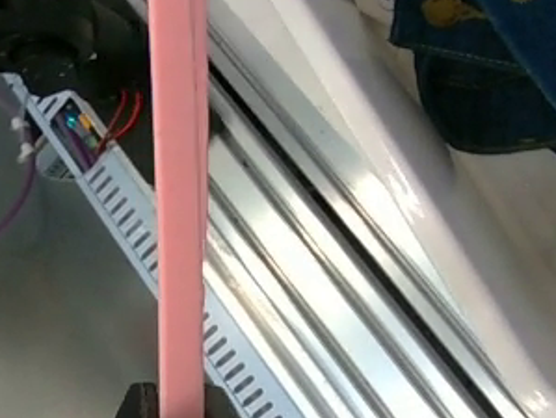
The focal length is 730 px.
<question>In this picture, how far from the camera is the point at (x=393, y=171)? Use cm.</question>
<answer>It's about 29.4 centimetres away.</answer>
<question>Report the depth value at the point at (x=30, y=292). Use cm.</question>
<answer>Approximately 56.4 centimetres.</answer>
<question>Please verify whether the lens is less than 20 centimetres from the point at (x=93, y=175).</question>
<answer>Nope</answer>
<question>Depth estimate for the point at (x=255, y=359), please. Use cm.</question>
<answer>Approximately 48.6 centimetres.</answer>
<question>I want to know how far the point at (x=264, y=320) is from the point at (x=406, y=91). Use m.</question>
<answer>Estimated: 0.181 metres.</answer>
